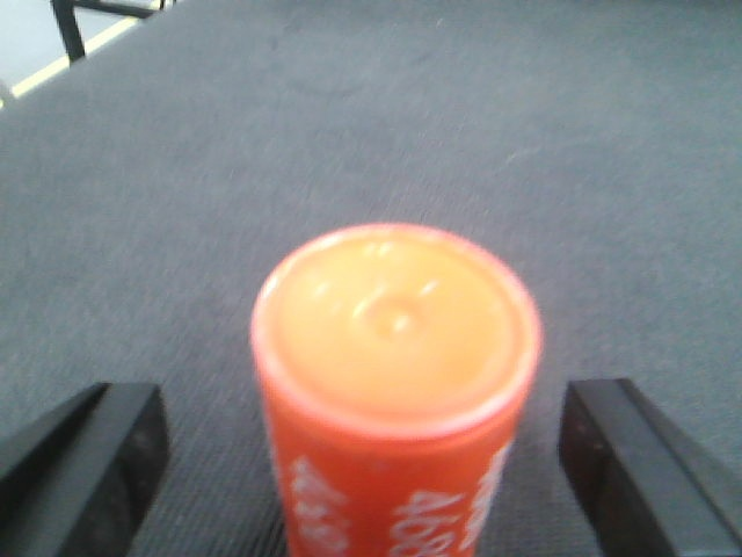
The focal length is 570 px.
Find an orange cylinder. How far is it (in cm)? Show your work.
Location: (395, 348)
Edges: (262, 390), (529, 390)
Span in the image = 529 - 262 = 267 px
Actual span ~ 4.1 cm
Distance = focal length * actual span / span in the image = 570 * 4.1 / 267 = 8.8 cm
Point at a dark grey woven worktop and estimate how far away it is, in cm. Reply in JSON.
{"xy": [522, 139], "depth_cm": 26.9}
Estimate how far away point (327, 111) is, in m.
0.297
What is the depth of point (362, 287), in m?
0.101
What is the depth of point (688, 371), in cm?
18.3
